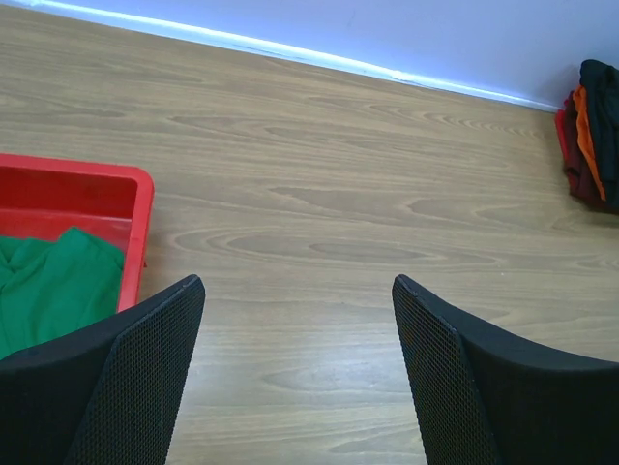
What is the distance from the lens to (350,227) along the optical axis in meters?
0.478

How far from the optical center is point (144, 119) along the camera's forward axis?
0.467 metres

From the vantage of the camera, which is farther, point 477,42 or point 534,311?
point 477,42

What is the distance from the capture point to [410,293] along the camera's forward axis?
12.9 centimetres

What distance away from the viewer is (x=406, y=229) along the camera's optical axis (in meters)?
0.500

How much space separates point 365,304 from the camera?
44.0 centimetres

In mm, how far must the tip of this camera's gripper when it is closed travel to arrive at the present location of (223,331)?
264

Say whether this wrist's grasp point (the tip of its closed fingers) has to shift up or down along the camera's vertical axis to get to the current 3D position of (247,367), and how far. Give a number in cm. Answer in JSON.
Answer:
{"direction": "down", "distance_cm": 11.2}

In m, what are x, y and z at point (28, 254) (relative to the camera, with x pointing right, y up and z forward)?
(-0.269, -0.016, 0.355)

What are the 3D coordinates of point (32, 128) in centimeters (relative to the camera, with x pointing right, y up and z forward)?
(-31.7, 12.3, 42.4)

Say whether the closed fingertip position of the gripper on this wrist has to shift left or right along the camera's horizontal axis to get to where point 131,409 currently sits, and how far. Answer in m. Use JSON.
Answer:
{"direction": "left", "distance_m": 0.038}

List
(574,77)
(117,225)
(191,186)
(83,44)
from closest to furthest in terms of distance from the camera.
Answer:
(117,225), (191,186), (83,44), (574,77)

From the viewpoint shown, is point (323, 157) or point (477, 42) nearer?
point (323, 157)

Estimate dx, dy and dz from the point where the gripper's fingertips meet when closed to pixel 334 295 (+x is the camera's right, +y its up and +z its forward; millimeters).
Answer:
(32, -48, 285)

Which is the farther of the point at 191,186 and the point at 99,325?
the point at 191,186

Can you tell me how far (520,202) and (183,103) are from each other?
0.510 metres

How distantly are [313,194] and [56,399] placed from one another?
42.9 centimetres

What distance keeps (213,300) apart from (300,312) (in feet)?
0.309

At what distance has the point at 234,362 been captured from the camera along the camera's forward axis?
14.85 inches

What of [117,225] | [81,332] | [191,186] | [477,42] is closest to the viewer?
[81,332]

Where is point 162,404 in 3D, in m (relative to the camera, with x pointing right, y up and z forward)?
(-0.044, -0.050, 0.112)

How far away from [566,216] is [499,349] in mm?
629

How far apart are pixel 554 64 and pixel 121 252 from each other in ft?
2.352

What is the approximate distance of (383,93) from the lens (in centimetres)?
59.7

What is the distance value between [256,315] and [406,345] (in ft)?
0.942

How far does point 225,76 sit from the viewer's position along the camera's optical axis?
0.530 meters

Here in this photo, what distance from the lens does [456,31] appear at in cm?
57.0
